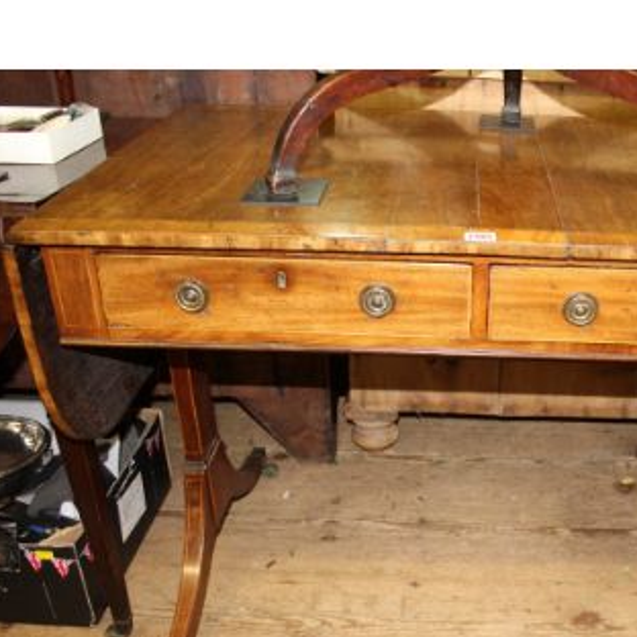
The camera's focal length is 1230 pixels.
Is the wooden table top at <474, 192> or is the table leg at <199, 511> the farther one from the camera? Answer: The table leg.
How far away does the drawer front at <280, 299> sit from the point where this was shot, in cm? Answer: Approx. 128.1 cm.
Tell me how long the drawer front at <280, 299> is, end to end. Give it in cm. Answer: Approx. 38.2 cm.
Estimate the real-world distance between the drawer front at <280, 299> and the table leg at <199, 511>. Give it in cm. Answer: Approx. 53.8 cm.
